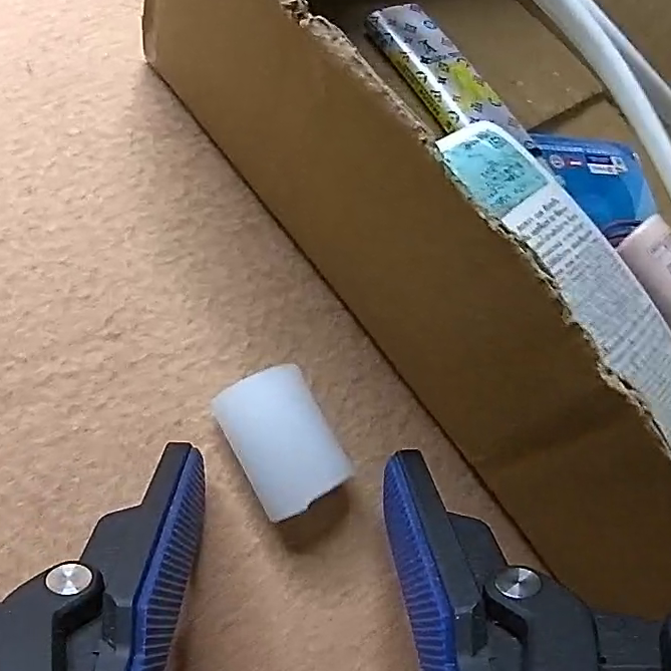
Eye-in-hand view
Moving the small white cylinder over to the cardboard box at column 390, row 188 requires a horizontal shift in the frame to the right.
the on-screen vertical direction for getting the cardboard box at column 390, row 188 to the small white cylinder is down
